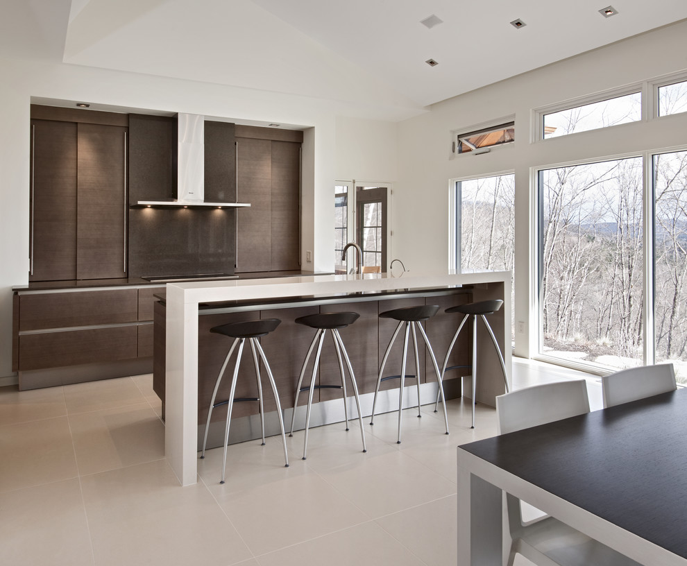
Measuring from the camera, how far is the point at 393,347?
4027mm

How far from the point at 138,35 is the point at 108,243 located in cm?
207

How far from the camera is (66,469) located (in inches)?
121

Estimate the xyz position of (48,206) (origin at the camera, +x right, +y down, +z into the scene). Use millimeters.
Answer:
(-2919, -760, 5223)

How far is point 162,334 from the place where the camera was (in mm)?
3605

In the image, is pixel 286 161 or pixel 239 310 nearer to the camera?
pixel 239 310

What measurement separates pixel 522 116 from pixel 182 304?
449 cm

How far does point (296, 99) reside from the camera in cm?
617

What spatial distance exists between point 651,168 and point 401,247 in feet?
11.9

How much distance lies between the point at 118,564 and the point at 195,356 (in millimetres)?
1061

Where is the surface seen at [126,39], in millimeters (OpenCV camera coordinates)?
(-2044, -2299, 4969)

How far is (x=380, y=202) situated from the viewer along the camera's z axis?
7.66 m

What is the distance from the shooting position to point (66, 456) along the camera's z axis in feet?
10.8

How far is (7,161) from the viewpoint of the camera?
187 inches

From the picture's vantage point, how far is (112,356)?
4.95 meters

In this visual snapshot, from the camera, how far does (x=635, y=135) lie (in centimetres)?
472

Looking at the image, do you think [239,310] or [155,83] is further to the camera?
[155,83]

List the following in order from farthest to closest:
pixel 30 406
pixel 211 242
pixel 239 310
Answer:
1. pixel 211 242
2. pixel 30 406
3. pixel 239 310

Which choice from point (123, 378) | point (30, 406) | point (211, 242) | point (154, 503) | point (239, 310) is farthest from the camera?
point (211, 242)

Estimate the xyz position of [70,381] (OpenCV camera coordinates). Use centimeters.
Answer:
(-255, 92, 493)

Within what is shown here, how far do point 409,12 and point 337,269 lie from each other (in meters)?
3.47

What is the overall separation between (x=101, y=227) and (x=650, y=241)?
5305mm

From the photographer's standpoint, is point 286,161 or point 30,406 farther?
point 286,161
